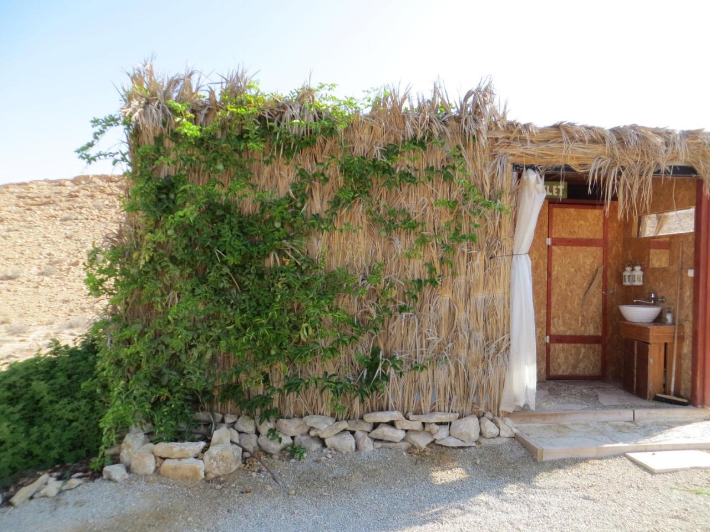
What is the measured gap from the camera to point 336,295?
3697 mm

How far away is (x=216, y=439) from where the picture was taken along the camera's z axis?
3.33m

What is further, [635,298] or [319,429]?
[635,298]

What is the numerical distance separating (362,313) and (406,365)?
1.88ft

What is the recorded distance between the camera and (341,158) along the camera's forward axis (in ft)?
12.2

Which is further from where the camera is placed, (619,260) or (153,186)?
(619,260)

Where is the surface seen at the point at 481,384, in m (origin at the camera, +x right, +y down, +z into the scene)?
(1.10, 1.03, 3.93)

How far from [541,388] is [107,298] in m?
4.57

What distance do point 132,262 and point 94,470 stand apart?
1512mm

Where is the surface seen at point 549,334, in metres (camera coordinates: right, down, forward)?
(2.47, 0.87, 5.74)

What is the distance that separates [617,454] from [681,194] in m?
2.92

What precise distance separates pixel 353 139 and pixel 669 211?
3.71 meters

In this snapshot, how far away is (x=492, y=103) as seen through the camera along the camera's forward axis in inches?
151

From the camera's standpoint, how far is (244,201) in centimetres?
369

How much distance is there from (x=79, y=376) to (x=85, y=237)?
11830 mm

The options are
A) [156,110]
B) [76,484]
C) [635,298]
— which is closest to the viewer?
[76,484]

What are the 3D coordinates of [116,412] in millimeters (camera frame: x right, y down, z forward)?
(-1682, 1029, 3188)

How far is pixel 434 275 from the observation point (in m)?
3.83

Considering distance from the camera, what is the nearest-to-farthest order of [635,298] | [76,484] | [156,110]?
[76,484] → [156,110] → [635,298]

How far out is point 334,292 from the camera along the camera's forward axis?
11.9ft

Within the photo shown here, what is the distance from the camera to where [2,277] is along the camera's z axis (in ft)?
36.2

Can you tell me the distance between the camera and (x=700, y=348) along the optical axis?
4.53m

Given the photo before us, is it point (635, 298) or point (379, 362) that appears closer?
point (379, 362)
